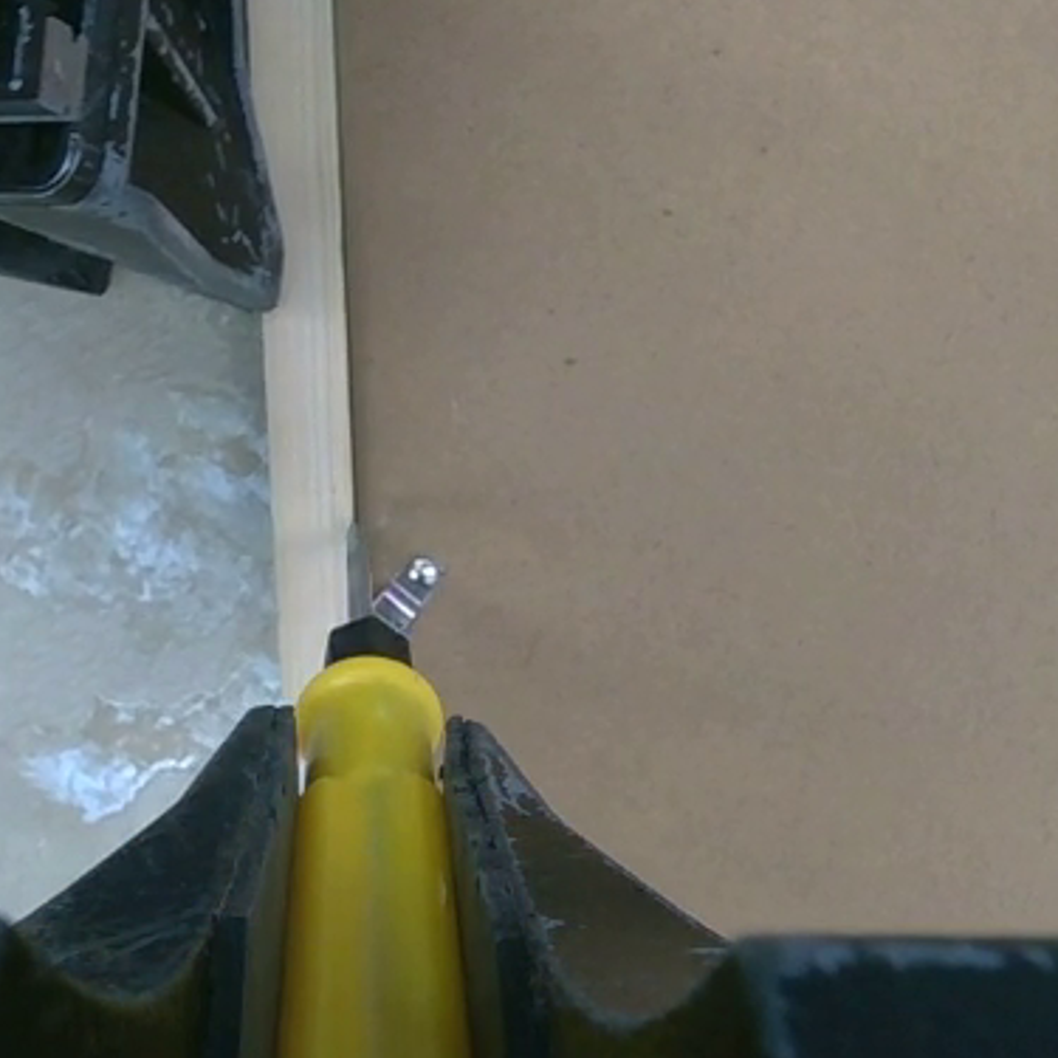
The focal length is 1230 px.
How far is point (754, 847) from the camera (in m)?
0.243
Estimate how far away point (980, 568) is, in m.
0.236
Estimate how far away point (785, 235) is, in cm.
22.5
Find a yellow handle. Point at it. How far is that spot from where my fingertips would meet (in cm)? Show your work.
Where the fingertips would meet: pixel (379, 751), depth ≈ 14.8 cm
Yellow handle: pixel (385, 856), depth ≈ 9.8 cm
Ahead = object depth - fingertip depth = 9.8 - 14.8 = -5.0 cm
Right of the fingertips ≈ 0.1 cm
Down from the fingertips ≈ 0.0 cm
Total distance = sqrt(ahead^2 + right^2 + down^2) = sqrt((-5.0)^2 + 0.1^2 + 0.0^2) = 5.0 cm
